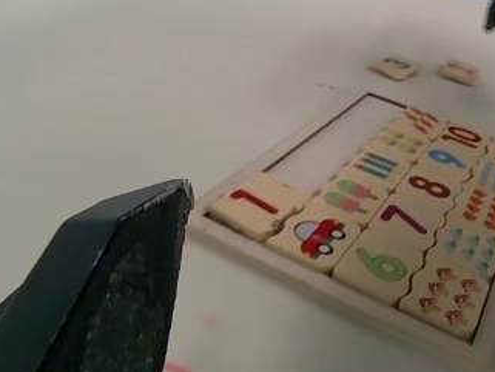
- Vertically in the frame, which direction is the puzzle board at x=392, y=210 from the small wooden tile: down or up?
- Up
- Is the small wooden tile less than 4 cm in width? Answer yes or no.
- Yes
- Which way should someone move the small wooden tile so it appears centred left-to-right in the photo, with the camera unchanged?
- Left
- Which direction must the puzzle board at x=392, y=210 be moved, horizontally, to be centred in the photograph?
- Left
